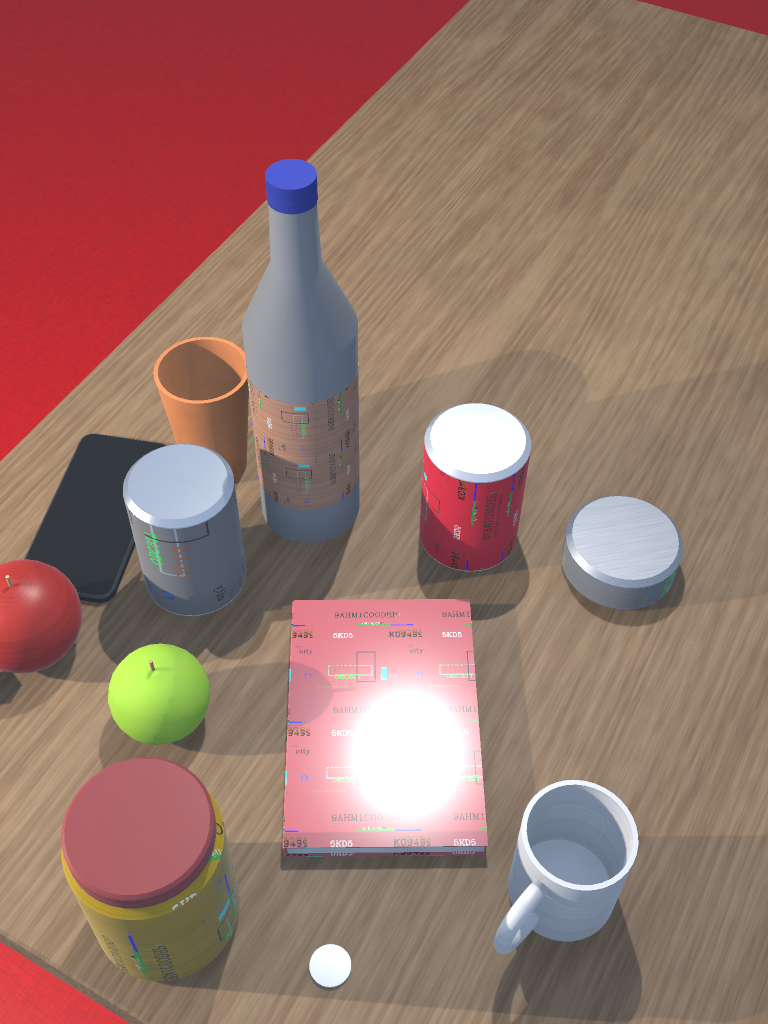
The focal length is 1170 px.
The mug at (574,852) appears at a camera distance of 28.9 inches.
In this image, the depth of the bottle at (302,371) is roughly 29.5 inches.
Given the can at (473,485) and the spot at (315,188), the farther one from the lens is the can at (473,485).
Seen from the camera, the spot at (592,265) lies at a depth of 43.3 inches.
